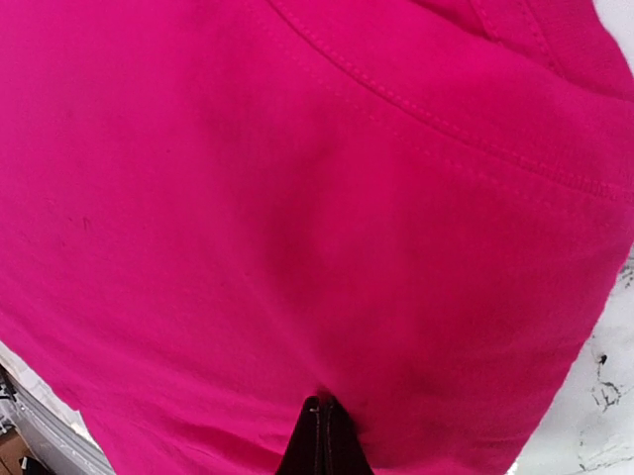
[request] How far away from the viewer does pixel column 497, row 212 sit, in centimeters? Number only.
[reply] 6
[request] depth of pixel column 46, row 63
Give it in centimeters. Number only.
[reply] 10
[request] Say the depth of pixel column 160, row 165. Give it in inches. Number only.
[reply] 4
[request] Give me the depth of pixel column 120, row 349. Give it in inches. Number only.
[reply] 5
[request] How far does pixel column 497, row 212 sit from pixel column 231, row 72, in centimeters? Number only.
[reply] 7
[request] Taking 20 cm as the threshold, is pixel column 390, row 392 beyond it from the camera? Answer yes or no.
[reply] no
